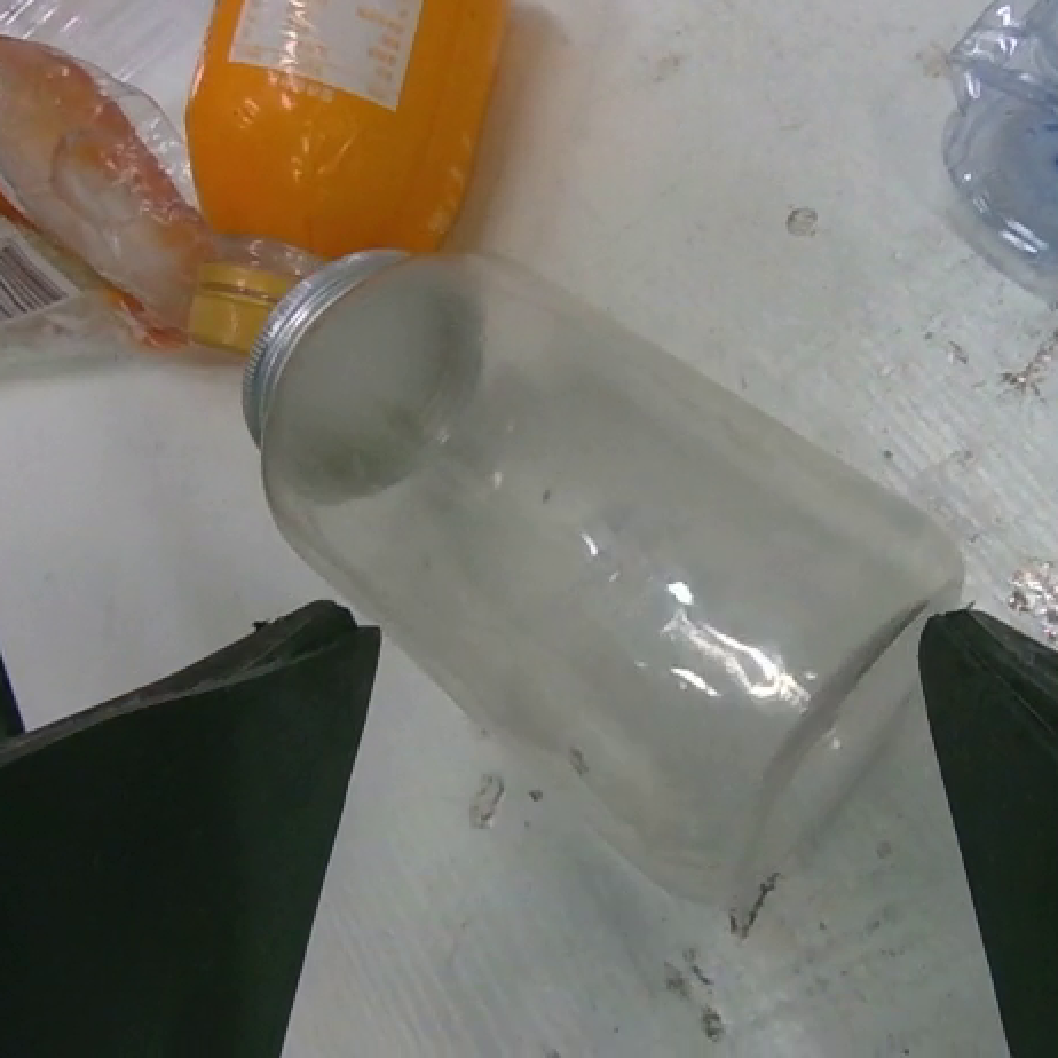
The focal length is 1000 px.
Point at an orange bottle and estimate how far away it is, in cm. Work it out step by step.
Pixel: (337, 106)
Endpoints: (191, 154), (472, 154)
Apparent span = 472 − 191 = 281 px
True span ≈ 6.1 cm
Distance from the camera = focal length × true span ÷ apparent span = 1000 × 6.1 ÷ 281 = 21.7 cm
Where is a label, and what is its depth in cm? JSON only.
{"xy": [330, 14], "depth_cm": 20.6}
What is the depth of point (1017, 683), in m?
0.113
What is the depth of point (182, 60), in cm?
30.8
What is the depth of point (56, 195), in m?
0.219
